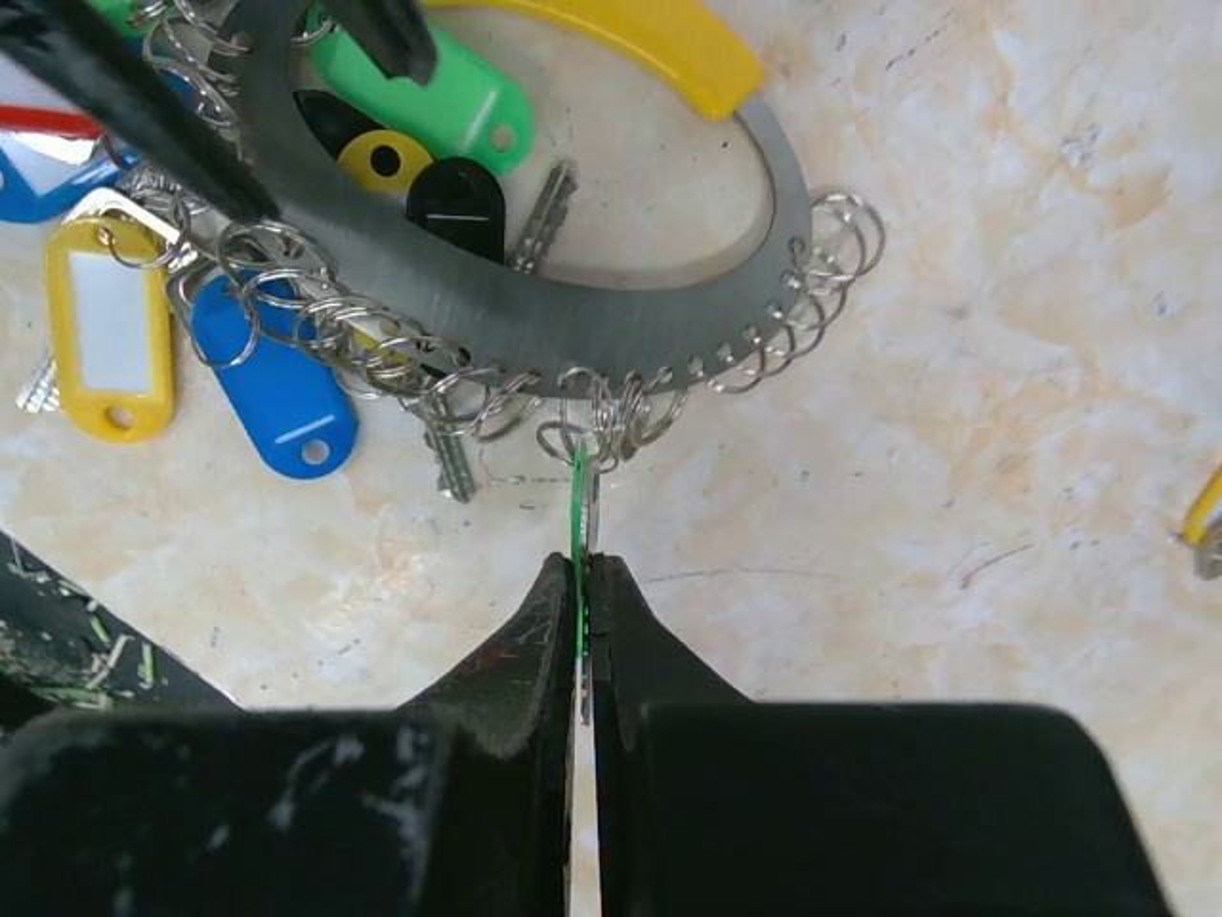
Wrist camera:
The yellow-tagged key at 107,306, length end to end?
48 millimetres
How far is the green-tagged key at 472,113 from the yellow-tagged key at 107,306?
88 millimetres
